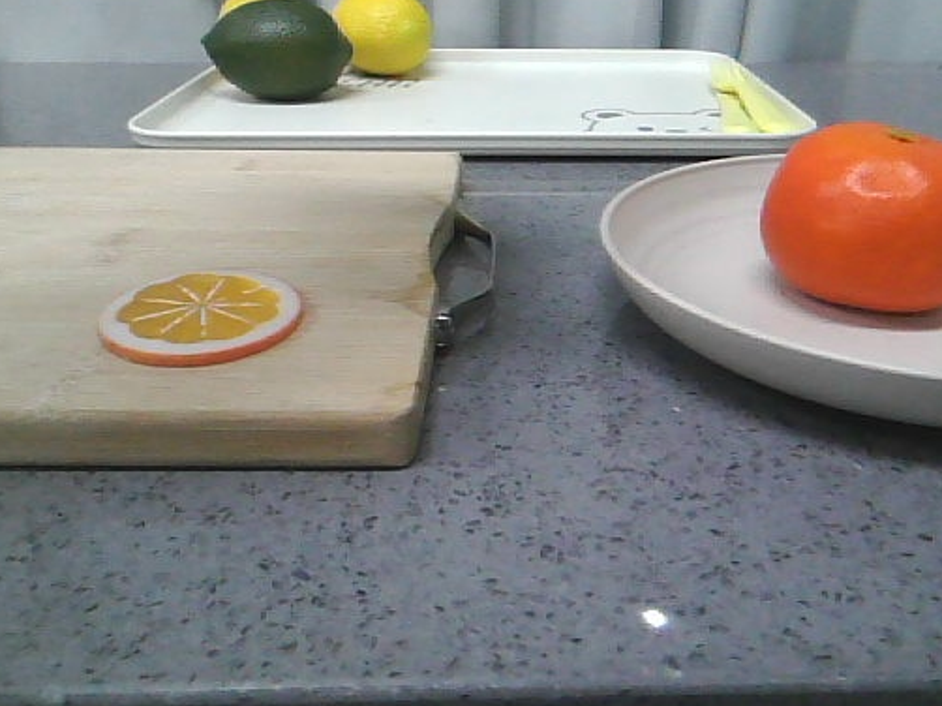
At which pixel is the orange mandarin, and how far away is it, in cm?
(864, 214), 28.0 cm
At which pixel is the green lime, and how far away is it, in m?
(274, 49), 0.573 m
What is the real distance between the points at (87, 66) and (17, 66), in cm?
5.4
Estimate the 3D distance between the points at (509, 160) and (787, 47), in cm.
38.7
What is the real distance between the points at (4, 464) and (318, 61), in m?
0.401
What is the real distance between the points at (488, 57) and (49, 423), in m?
0.549
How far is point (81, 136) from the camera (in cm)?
79.2
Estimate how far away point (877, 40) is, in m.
0.813
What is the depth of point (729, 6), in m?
0.741
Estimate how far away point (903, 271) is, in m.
0.280
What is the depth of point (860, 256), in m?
0.282
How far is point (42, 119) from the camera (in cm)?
78.6
